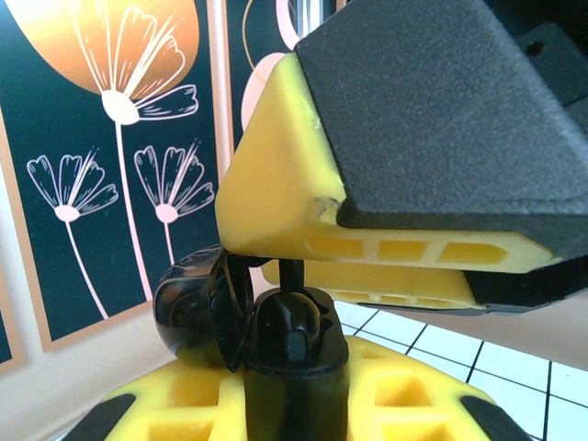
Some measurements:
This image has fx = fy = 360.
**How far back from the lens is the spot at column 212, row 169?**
64.2 centimeters.

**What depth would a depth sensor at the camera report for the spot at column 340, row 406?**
6.2 centimeters.

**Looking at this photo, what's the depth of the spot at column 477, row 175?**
4.8 centimeters.

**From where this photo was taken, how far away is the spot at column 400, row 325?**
70.2 centimeters.

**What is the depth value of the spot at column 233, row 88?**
66.3 centimeters.

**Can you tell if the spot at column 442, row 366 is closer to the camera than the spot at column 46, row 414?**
No.

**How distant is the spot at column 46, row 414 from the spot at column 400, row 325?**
58.2 centimeters.

